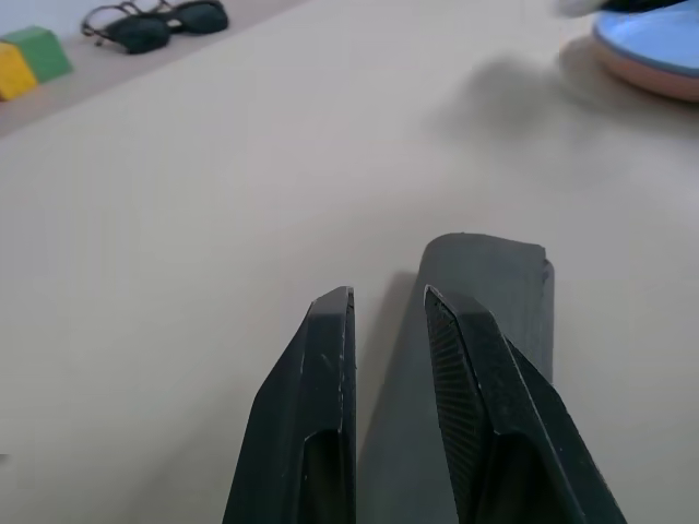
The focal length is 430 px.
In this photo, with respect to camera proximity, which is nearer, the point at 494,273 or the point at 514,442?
the point at 514,442

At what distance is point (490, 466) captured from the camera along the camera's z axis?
6.1 cm

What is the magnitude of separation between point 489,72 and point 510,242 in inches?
9.73

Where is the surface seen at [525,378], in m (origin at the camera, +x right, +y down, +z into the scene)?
(0.027, 0.018, 0.067)

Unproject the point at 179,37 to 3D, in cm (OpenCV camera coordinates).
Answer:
(-20.4, -26.9, 51.0)

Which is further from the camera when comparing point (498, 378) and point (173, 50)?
point (173, 50)

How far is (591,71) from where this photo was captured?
1.196 feet

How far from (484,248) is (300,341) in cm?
13.5

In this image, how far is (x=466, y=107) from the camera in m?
0.333

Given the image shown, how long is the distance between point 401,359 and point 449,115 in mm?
232

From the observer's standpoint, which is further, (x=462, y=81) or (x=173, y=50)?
(x=173, y=50)

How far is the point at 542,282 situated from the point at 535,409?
124mm

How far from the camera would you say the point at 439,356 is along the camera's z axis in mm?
86

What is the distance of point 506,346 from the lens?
0.071 m

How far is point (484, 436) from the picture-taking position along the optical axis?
6.1 centimetres

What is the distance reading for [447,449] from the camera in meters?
0.079

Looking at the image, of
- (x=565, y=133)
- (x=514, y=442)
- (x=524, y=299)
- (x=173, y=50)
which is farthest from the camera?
(x=173, y=50)

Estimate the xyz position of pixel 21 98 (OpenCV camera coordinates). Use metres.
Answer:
(-0.320, -0.160, 0.415)

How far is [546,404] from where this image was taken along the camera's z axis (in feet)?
0.208

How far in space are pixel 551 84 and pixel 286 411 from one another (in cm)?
37.6

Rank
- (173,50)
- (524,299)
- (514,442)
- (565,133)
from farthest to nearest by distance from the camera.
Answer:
(173,50), (565,133), (524,299), (514,442)

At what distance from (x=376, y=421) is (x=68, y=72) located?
508mm

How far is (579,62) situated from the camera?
37.8 centimetres
